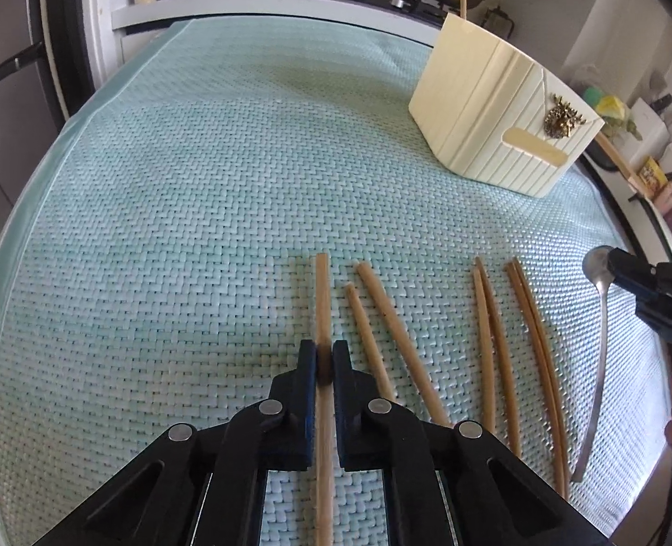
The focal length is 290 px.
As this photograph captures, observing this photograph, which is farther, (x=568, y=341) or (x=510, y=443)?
(x=568, y=341)

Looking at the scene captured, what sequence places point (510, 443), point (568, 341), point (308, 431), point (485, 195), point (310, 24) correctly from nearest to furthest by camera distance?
point (308, 431) < point (510, 443) < point (568, 341) < point (485, 195) < point (310, 24)

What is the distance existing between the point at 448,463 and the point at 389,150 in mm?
227

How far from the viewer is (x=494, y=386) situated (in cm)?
14.2

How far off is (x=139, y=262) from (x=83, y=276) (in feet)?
0.123

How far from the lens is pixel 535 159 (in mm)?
211

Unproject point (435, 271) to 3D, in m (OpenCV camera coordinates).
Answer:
(0.061, -0.001, 0.173)

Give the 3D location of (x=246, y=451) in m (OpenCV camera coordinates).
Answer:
(-0.021, 0.044, 0.060)

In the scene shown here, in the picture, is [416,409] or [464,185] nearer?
[416,409]

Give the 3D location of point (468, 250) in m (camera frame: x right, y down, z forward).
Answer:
(0.094, -0.016, 0.193)

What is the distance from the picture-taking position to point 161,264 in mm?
134

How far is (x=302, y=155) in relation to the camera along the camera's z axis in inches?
7.83

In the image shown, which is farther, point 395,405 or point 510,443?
point 510,443

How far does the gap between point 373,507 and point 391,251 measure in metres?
0.138

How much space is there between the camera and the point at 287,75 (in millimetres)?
268

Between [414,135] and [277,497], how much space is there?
0.293 meters

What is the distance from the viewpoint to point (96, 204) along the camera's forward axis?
0.139 metres

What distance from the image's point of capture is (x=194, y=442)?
0.202ft

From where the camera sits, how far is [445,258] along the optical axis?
182 mm

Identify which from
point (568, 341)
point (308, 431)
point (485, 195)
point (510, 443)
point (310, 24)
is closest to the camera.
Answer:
point (308, 431)

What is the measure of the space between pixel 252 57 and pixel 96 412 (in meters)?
0.387

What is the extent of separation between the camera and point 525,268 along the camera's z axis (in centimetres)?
19.5

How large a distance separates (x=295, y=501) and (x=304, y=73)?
0.373 m
